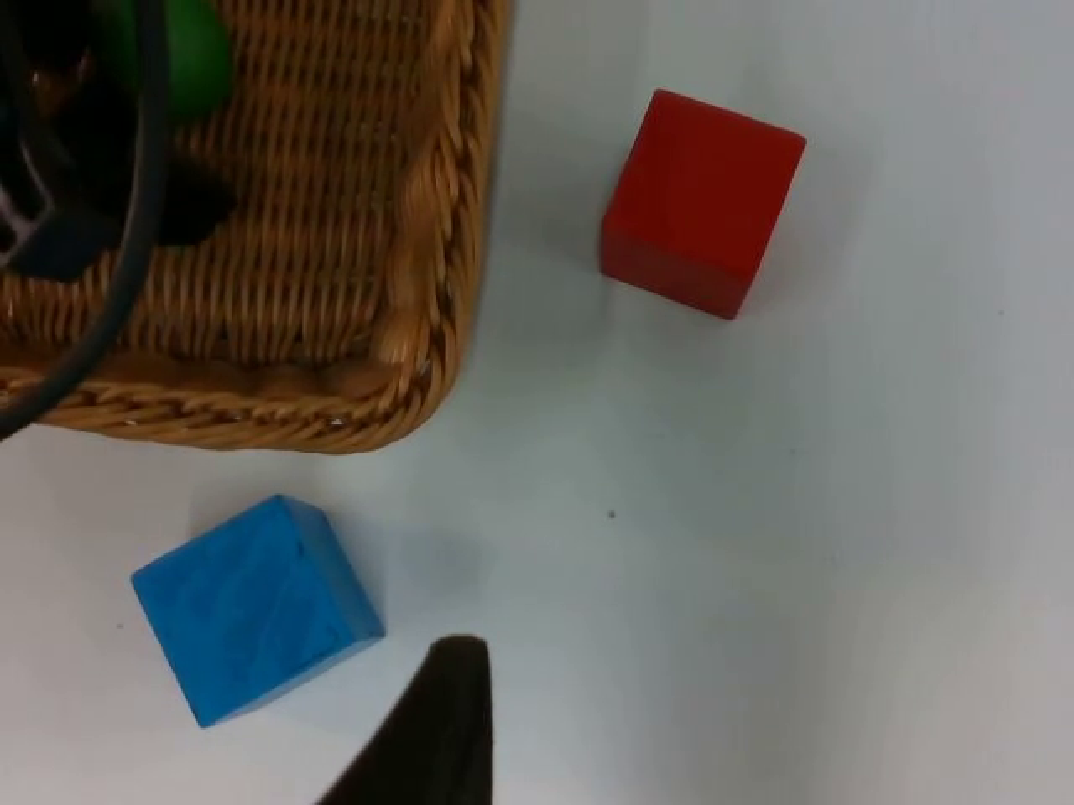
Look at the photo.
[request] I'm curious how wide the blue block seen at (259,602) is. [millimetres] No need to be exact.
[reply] 61
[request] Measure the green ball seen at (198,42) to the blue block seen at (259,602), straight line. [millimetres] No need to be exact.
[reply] 177
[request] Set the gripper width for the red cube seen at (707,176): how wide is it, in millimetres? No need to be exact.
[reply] 48
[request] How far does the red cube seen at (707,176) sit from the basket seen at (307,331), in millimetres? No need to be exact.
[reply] 139
